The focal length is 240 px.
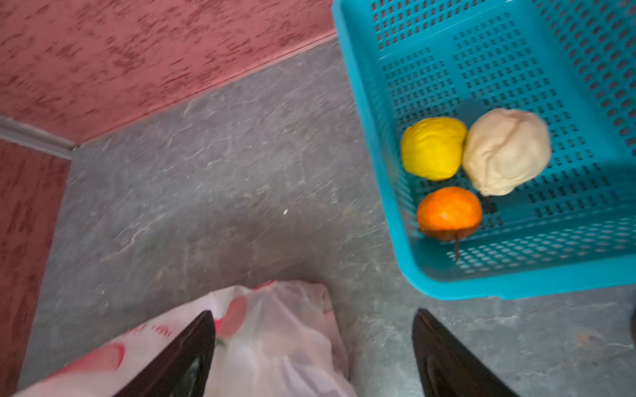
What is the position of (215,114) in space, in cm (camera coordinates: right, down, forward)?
(-21.2, -16.3, 47.6)

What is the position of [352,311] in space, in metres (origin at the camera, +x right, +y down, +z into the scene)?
(0.043, 0.134, 0.306)

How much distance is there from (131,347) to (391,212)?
23.1 centimetres

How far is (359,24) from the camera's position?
31.3cm

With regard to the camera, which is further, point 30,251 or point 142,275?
point 30,251

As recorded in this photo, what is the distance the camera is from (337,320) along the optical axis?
0.31 meters

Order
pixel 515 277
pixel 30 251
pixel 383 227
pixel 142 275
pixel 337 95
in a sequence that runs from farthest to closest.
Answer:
pixel 30 251 → pixel 142 275 → pixel 337 95 → pixel 383 227 → pixel 515 277

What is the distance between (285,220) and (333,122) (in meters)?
0.16

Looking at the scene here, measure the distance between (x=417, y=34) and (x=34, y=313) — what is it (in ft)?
3.21

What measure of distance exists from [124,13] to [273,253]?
43.1cm

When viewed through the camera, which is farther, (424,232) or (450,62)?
(450,62)

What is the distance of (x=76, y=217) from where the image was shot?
56.4 centimetres

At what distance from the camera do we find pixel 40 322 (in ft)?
1.71

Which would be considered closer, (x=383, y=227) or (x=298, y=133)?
(x=383, y=227)

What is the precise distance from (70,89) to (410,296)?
2.475ft

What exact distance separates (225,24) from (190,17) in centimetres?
5.5

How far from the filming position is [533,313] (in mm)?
249

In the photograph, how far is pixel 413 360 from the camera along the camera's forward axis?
0.27 meters

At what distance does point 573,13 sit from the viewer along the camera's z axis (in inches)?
10.13

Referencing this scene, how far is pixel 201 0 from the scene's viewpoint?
1.166ft

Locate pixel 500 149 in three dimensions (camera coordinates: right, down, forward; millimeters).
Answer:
(172, -43, 227)

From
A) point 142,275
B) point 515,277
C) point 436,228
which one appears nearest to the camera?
point 515,277

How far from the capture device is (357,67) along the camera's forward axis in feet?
0.86
